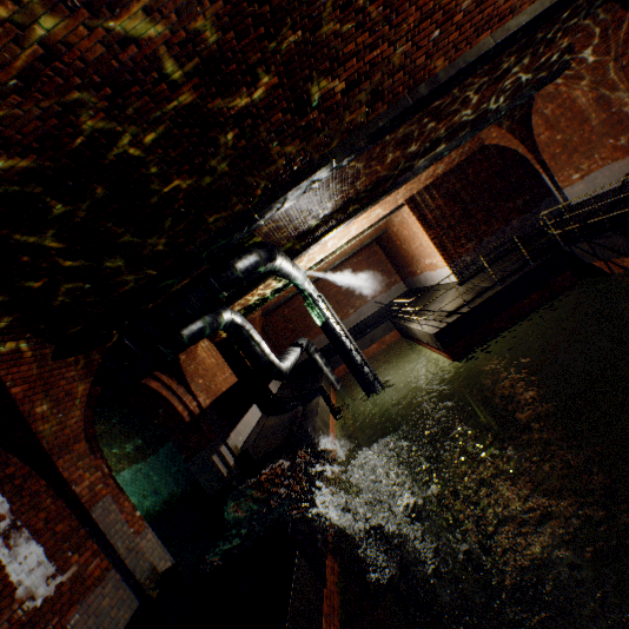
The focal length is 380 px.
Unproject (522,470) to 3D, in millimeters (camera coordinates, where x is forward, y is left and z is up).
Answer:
(11421, -6430, -4832)

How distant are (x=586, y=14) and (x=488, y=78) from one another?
2458mm

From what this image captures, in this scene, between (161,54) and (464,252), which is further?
(464,252)

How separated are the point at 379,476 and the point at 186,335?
11.1 meters

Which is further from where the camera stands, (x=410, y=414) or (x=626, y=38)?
(x=410, y=414)

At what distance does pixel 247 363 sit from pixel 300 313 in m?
8.46

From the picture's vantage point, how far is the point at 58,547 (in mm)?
4959

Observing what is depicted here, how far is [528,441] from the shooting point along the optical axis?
12.1 metres

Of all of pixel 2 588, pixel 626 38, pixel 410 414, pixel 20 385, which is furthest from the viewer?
pixel 410 414

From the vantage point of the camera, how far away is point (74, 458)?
223 inches

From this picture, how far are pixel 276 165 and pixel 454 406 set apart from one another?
15.8m

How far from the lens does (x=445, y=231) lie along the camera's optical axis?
14.7 metres

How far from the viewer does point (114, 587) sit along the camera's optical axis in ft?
17.3

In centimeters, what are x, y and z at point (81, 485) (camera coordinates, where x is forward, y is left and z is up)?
(555, 343, -254)

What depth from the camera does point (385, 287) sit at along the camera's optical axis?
24757mm

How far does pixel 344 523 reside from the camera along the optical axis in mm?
7757

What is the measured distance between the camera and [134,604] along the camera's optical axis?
5.38 meters

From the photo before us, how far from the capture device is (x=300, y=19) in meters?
3.10

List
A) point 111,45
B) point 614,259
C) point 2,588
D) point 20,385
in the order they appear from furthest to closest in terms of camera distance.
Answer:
1. point 614,259
2. point 20,385
3. point 2,588
4. point 111,45

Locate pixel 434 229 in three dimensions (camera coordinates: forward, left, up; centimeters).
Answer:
(1469, -467, 330)

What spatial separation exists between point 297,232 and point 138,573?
23.7ft

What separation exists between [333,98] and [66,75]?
2.77 m
